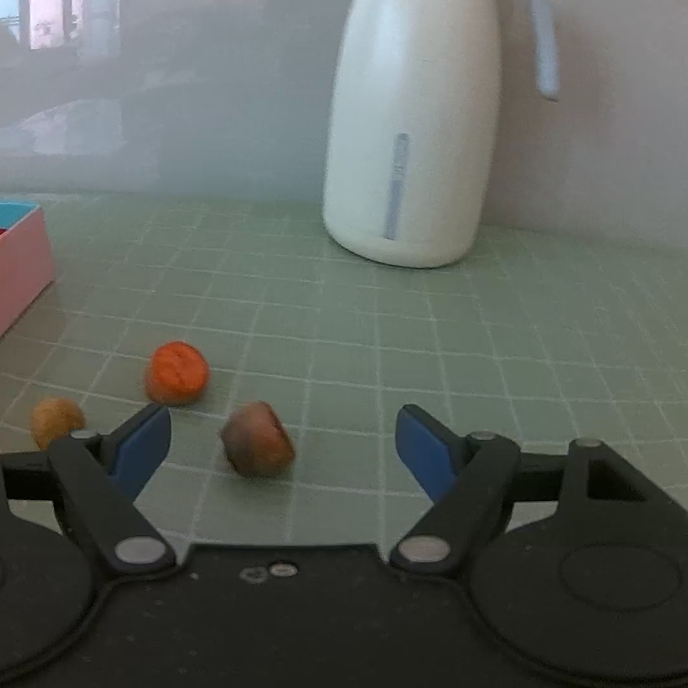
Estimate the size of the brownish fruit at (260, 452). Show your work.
Real span ≈ 3.2 cm
Endpoints: (238, 409), (273, 478)
Span in pixels = √((273 − 238)² + (478 − 409)²) = 77 px
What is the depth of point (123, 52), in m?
0.426
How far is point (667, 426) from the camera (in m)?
0.218
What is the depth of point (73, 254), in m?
0.362
